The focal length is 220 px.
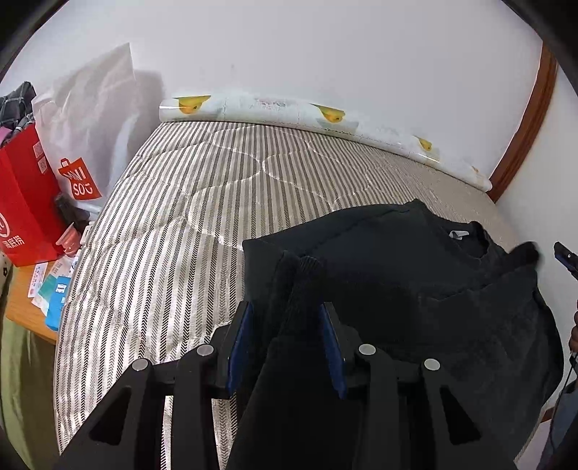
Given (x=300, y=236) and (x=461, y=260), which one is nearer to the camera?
(x=300, y=236)

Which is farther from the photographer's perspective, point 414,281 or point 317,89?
point 317,89

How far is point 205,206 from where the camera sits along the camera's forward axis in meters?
0.190

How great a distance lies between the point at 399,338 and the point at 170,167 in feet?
0.923

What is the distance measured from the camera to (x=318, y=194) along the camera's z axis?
233mm

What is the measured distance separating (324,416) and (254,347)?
0.059 metres

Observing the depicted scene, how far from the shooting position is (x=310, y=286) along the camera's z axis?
0.141 meters

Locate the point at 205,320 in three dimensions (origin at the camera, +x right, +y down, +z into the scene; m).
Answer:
(-0.052, 0.044, 0.131)

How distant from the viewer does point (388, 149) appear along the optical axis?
367mm

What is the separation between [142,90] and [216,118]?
15.7 cm

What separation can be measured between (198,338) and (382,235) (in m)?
0.175

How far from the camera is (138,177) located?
0.654 ft

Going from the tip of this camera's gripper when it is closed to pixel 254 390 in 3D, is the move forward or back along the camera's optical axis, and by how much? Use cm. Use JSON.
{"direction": "back", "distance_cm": 2.7}

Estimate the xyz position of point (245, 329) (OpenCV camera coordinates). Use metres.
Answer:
(-0.019, 0.036, 0.097)

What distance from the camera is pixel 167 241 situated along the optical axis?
16.2 cm

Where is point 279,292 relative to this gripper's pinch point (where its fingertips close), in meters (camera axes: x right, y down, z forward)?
(-0.004, -0.010, 0.003)

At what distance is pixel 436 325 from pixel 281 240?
0.152m

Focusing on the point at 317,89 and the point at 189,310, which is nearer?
the point at 189,310

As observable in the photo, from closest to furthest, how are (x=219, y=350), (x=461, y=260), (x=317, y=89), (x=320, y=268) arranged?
(x=219, y=350)
(x=320, y=268)
(x=461, y=260)
(x=317, y=89)

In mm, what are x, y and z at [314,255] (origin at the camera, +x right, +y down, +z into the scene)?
(22, 2, 165)

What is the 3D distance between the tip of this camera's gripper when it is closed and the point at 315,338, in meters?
0.026

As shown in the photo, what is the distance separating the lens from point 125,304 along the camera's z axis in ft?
0.405

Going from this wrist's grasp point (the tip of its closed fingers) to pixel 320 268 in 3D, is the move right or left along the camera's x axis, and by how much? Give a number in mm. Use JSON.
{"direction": "right", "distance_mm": 24}

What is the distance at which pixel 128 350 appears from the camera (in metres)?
0.106

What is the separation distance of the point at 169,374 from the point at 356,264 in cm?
14.8

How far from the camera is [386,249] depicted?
0.184 metres

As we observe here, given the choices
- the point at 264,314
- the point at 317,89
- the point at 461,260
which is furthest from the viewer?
the point at 317,89
